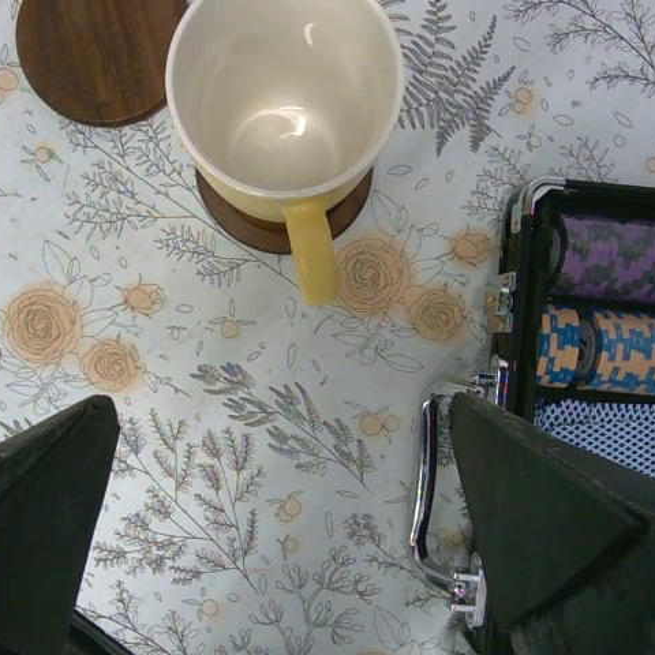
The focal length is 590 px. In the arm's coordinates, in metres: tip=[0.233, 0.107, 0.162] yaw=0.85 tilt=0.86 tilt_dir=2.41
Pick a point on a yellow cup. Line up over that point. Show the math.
Yellow cup: at (285, 67)
Going straight down, the gripper lands at: (283, 365)
Error right in the picture ~ 0.002 m
Error up in the picture ~ 0.133 m
Picture right, in the arm's axes = (cos(yaw), sin(yaw)) = (cos(0.85), sin(0.85)) = (0.660, 0.751)
Picture up, in the arm's axes = (-sin(yaw), cos(yaw)) = (-0.751, 0.660)
Move = error right * picture right + error up * picture up = 0.002 * (0.660, 0.751) + 0.133 * (-0.751, 0.660) = (-0.099, 0.089) m
New position = tip + move = (0.233, 0.107) + (-0.099, 0.089) = (0.134, 0.196) m
Distance to move = sqrt((-0.099)**2 + 0.089**2) = 0.133 m
Lined up to begin with (within 0.02 m)? 0.133 >= 0.02, so no
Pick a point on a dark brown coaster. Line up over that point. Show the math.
Dark brown coaster: at (93, 41)
Going straight down, the gripper lands at: (283, 365)
Error right in the picture ~ -0.096 m
Error up in the picture ~ 0.166 m
Picture right, in the arm's axes = (cos(yaw), sin(yaw)) = (cos(0.85), sin(0.85)) = (0.660, 0.751)
Picture up, in the arm's axes = (-sin(yaw), cos(yaw)) = (-0.751, 0.660)
Move = error right * picture right + error up * picture up = -0.096 * (0.660, 0.751) + 0.166 * (-0.751, 0.660) = (-0.188, 0.037) m
New position = tip + move = (0.233, 0.107) + (-0.188, 0.037) = (0.045, 0.144) m
Distance to move = sqrt((-0.188)**2 + 0.037**2) = 0.192 m
Lined up to begin with (within 0.02 m)? 0.192 >= 0.02, so no
